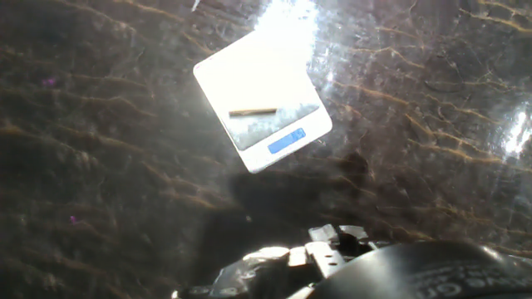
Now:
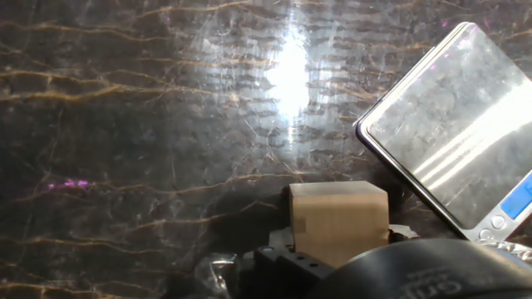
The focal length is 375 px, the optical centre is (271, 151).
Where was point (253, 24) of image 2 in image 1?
out of view
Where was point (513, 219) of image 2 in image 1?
[272, 153]
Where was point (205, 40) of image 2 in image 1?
out of view
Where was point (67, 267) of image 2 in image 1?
out of view
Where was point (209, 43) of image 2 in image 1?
out of view
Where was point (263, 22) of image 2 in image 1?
out of view
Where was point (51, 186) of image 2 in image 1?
out of view
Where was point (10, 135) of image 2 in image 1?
out of view
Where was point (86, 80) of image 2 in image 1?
out of view
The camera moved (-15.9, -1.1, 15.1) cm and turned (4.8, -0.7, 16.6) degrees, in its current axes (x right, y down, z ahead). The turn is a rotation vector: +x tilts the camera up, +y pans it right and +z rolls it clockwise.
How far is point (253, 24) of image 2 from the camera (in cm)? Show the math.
In image 1: out of view, so can't triangulate
Estimated depth ≈ 26.3 cm
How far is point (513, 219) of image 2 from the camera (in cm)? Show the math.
In image 1: (272, 153)
Lens distortion: small
With the camera's turn undone = (272, 153) rotated by (-4.8, 0.7, -16.6) degrees = (282, 183)
Disparity in x = 282 - 513 = -231 px
Pixels from centre = 282 - 271 = 11 px
Depth = (focal length × move right - pixels from centre × move ahead) / disparity = (375 × (-15.9) - 11 × 15.1) / (-231) = (-5962.5 - 166.1) / (-231) = -6128.6 / (-231) = 26.5 cm
